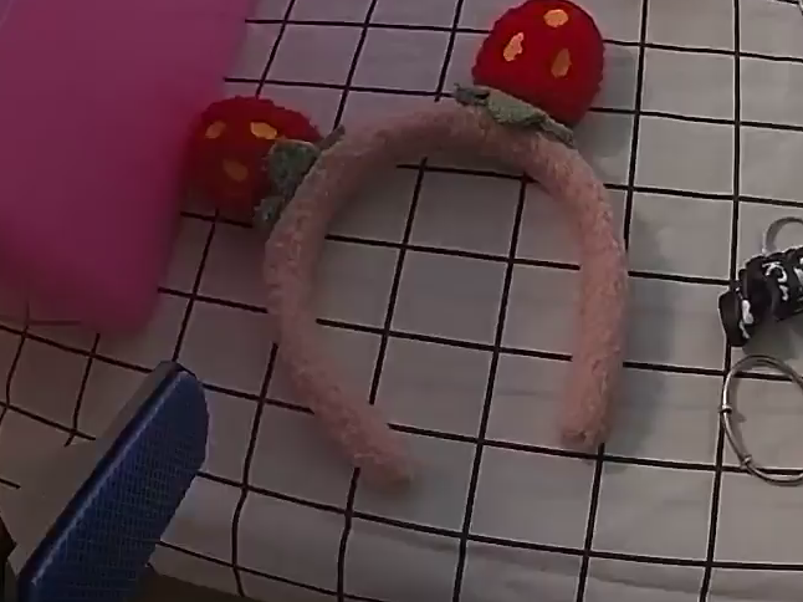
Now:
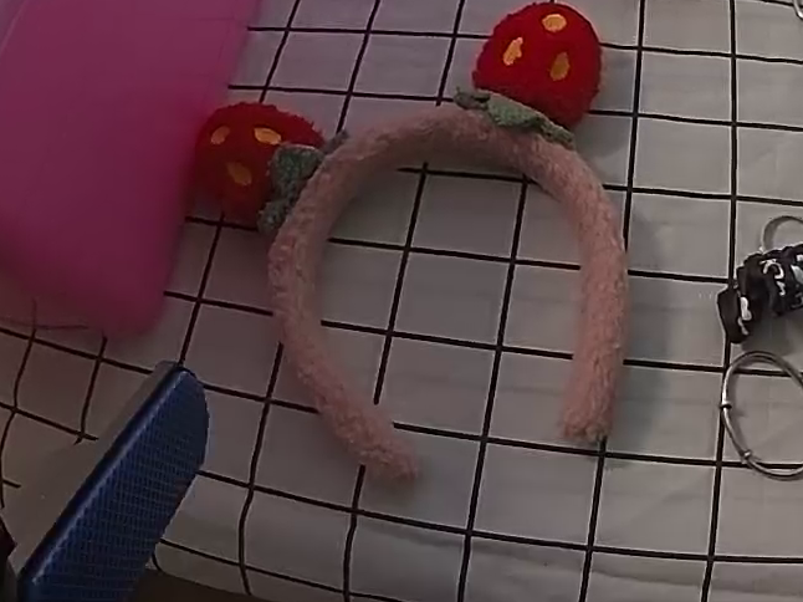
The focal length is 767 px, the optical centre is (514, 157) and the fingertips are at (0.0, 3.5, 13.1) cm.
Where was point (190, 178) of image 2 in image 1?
[185, 173]
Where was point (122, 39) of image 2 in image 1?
[114, 28]
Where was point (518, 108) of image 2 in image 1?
[519, 105]
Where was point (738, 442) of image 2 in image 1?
[738, 447]
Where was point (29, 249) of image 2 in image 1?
[12, 240]
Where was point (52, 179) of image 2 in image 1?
[39, 171]
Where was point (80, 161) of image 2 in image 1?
[69, 152]
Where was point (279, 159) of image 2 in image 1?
[275, 155]
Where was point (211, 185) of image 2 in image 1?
[206, 181]
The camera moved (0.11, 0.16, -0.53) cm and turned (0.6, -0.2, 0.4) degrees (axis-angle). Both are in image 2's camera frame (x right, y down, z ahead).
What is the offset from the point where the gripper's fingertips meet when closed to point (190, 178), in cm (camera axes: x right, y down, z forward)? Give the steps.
Match in image 1: (185, 173)
Lens distortion: too large to triangulate
Depth ≈ 34.1 cm
Right of the camera ≈ -15.3 cm
Down from the camera ≈ 1.0 cm
From the fingertips = (right, down, depth) - fingertips = (-15.3, 1.0, 34.1) - (0.0, 3.5, 13.1) = (-15.3, -2.5, 21.0) cm
Between the fingers? no
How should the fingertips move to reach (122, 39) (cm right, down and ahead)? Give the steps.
Match in image 1: (114, 28)
Lens distortion: too large to triangulate
Depth ≈ 26.5 cm
Right of the camera ≈ -15.1 cm
Down from the camera ≈ -4.6 cm
From the fingertips = (right, down, depth) - fingertips = (-15.1, -4.6, 26.5) - (0.0, 3.5, 13.1) = (-15.1, -8.1, 13.4) cm
Between the fingers? no
